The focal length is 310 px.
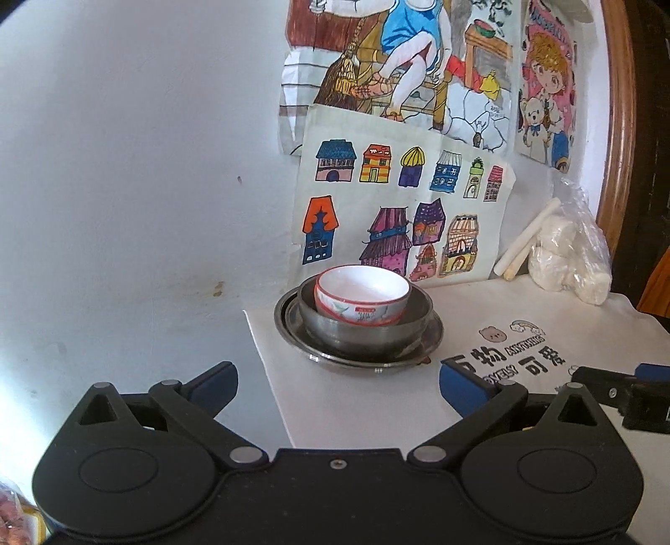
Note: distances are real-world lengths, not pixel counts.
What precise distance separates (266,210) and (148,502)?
31.4cm

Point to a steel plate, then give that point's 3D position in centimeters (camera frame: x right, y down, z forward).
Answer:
(434, 336), at (9.4, 4.6, 29.4)

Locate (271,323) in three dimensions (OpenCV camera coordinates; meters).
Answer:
(-0.073, 0.038, 0.337)

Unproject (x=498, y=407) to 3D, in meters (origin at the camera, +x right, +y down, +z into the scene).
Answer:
(0.046, 0.034, 0.077)

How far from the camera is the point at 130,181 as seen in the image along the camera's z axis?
24.8cm

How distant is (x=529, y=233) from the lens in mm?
526

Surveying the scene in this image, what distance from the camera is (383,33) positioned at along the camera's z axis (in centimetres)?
27.4

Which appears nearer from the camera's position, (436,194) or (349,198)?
(349,198)

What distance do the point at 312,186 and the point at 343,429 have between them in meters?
0.247

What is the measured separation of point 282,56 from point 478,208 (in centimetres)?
36.6

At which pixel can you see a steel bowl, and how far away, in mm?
(364, 331), 252 mm

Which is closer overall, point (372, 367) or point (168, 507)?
point (168, 507)

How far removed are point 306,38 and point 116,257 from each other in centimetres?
30.3

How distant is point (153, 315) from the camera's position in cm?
31.5

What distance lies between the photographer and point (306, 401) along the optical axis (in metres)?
0.244

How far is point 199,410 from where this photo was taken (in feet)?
0.249

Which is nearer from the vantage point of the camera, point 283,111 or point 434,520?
point 434,520

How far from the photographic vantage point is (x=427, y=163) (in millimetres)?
377

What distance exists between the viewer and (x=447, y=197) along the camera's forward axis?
0.421m
